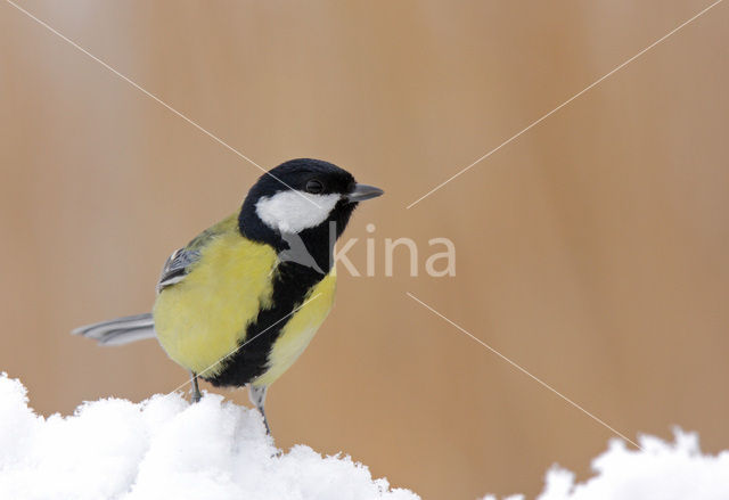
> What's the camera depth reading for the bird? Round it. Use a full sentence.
The bird has a depth from the camera of 0.27 m.
